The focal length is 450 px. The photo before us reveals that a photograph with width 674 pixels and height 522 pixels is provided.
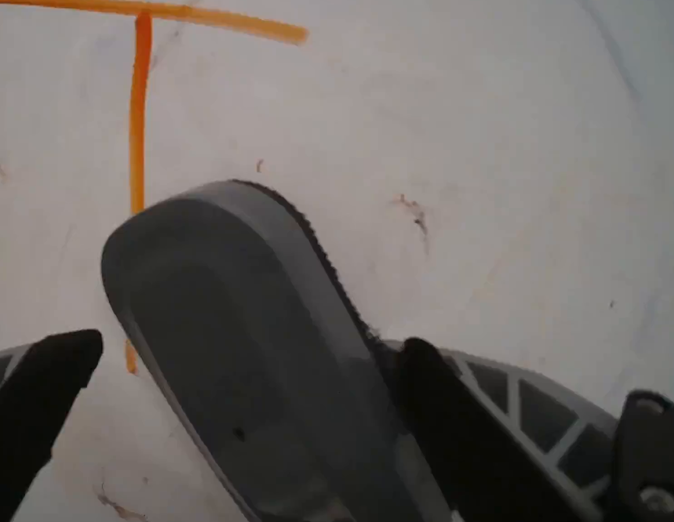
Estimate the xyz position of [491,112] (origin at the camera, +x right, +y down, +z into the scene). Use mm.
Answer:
(34, -31, 97)

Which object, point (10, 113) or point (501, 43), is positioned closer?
point (501, 43)

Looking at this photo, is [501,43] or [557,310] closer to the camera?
[501,43]

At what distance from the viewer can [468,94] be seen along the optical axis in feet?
0.317

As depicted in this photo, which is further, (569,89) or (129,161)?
(129,161)

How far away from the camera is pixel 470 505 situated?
0.268 feet

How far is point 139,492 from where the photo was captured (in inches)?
6.69

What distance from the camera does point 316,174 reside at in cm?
10.8

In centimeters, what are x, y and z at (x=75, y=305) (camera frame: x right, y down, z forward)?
(-8.8, 1.7, 13.8)

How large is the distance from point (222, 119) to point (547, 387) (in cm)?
9.2

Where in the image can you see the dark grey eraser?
(264,377)

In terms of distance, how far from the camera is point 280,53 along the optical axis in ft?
0.321

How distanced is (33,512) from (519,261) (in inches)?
10.14

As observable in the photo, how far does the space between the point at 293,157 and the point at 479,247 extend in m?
0.049

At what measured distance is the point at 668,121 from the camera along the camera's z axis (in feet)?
0.302

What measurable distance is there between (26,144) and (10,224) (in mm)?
31

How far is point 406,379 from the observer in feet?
0.377

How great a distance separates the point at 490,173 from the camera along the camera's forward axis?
10.2 centimetres
